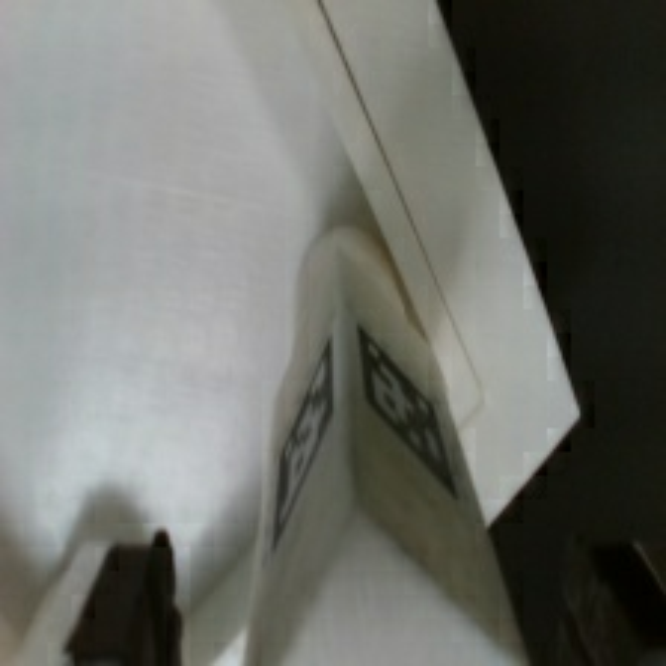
Between the spot at pixel (608,566) and the spot at pixel (78,367), the one that lies farther from the camera is the spot at pixel (78,367).
As for the spot at pixel (560,483) and the spot at pixel (322,527), the farther away is the spot at pixel (560,483).
The distance of the spot at pixel (78,367) from the spot at pixel (560,483) is about 0.169 meters.
